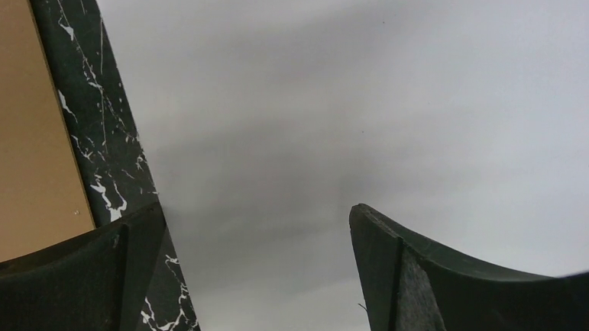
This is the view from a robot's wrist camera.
Operator: What advance is still needed to bring the fingertips level with the brown backing board at (19, 210), in centimetres? Reply in plain English.
Robot: Still 8.4 cm.
Operator: How far left or right should I steer the arm to line up with the brown backing board at (19, 210), in centimetres? Reply in plain English.
Robot: My estimate is 22.0 cm left.
